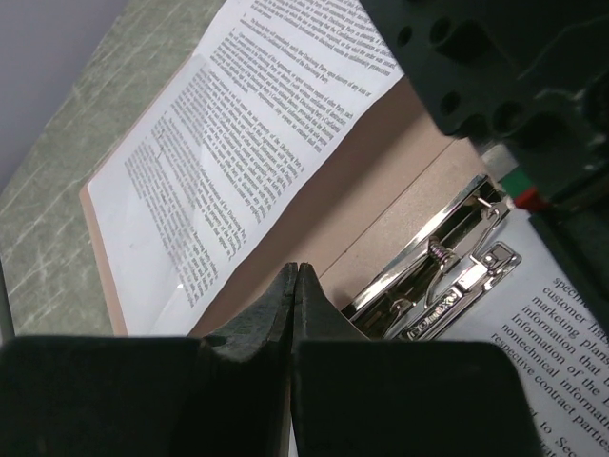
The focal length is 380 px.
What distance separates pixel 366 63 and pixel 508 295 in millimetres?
134

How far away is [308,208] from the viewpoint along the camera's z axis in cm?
18.3

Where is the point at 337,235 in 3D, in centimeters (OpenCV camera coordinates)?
(1.1, 0.4, 17.0)

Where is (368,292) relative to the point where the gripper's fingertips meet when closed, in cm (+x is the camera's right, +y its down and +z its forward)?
(2.8, 0.9, 0.3)

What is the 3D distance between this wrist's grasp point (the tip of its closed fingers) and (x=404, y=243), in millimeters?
45

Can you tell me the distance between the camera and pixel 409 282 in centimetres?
14.6

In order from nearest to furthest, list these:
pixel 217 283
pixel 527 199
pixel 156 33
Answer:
pixel 527 199
pixel 217 283
pixel 156 33

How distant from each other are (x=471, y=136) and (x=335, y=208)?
0.378 feet

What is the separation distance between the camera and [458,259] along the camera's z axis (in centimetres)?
13.8

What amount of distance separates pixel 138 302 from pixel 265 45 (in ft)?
0.612

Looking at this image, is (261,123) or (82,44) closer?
(261,123)

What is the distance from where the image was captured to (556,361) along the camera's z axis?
11.3 centimetres

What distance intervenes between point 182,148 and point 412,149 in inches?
6.64

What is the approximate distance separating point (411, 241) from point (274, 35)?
177 millimetres

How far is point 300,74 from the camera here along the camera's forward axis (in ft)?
0.723

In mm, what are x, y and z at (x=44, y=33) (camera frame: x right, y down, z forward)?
(-308, -221, 425)

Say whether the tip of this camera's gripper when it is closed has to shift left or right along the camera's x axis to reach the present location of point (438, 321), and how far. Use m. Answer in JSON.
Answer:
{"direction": "right", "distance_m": 0.051}

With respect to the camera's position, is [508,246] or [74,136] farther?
[74,136]

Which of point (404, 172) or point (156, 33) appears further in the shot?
point (156, 33)

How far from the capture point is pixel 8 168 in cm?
46.4

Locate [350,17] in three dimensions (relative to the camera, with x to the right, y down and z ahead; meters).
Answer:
(0.022, -0.120, 0.213)

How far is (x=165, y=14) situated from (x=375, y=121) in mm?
292

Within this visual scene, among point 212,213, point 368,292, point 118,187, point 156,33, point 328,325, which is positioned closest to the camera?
point 328,325

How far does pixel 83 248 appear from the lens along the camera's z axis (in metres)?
0.292

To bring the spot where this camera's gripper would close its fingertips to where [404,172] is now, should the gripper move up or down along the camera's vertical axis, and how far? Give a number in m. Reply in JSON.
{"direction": "up", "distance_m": 0.042}

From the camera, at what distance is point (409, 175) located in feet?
0.527

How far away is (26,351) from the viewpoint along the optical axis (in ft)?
0.109
